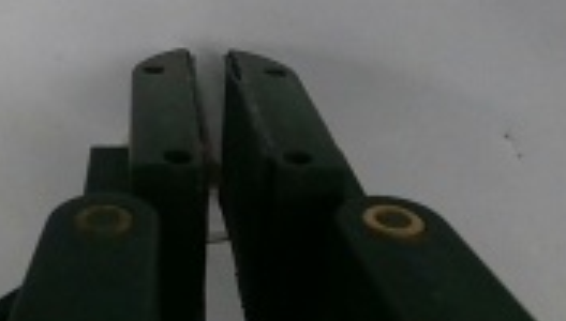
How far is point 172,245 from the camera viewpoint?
7.5 centimetres

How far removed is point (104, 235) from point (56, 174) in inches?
1.91

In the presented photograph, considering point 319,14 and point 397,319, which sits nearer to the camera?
point 397,319

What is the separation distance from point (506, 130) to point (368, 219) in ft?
0.176

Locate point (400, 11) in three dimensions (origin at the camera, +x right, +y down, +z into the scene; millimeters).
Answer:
(17, -23, 110)

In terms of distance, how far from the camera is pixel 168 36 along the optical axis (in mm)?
106

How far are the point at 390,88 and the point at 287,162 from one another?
4.3 cm

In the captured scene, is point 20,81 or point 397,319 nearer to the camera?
point 397,319

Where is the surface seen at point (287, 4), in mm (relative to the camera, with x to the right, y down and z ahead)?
(1, -24, 107)

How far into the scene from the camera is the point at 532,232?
0.405 feet

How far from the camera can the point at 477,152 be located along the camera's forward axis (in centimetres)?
11.8

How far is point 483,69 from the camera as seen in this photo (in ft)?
0.376

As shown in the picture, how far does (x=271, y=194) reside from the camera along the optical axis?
2.94 inches

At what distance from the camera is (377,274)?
0.214 feet

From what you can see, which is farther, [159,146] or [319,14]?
[319,14]

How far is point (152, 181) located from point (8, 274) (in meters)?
0.054

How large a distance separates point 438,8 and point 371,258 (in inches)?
2.22

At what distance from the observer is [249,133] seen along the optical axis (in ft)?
0.267

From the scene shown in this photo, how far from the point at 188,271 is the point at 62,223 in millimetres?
16

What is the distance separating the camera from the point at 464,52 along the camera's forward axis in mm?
113

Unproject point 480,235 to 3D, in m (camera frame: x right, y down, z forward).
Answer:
(0.031, 0.012, 0.122)
